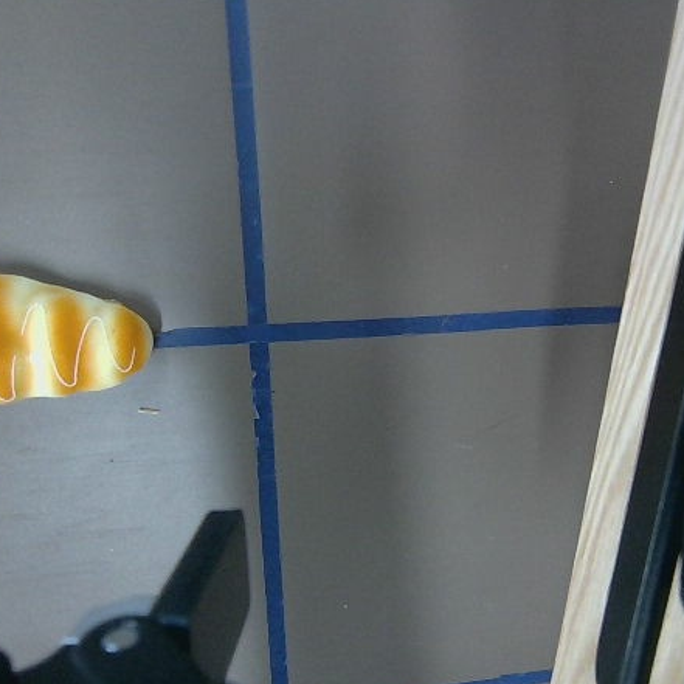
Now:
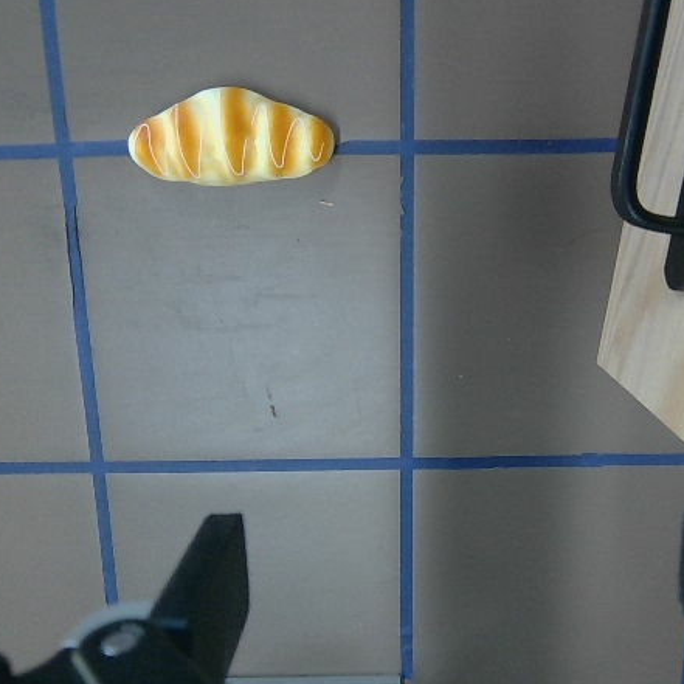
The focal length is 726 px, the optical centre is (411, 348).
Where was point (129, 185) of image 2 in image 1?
out of view
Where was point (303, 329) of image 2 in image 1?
[127, 572]
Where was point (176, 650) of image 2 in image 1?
on the gripper
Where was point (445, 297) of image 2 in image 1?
[320, 514]
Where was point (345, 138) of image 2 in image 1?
[169, 326]
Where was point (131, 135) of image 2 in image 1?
out of view
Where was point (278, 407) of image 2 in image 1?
hidden
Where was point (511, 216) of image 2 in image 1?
[400, 411]
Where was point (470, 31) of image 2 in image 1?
[336, 182]
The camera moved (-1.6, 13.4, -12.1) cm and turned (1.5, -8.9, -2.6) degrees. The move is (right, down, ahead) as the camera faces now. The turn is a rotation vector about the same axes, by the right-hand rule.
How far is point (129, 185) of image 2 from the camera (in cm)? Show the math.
Same point in image 1: out of view, so can't triangulate
Depth by eye ~ 48.7 cm
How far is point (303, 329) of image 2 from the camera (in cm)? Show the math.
Same point in image 1: (127, 572)
Lens distortion: small
Without the rotation = (127, 572) rotated by (-1.5, 8.9, 2.6) degrees = (239, 572)
Disparity in y = 572 - 329 = 243 px
Pixels from centre = 572 - 348 = 224 px
Depth = (focal length * move down - pixels from centre * move ahead) / disparity = (726 * 13.4 - 224 * (-12.1)) / 243 = (9728.4 - (-2710.4)) / 243 = 12438.8 / 243 = 51.2 cm
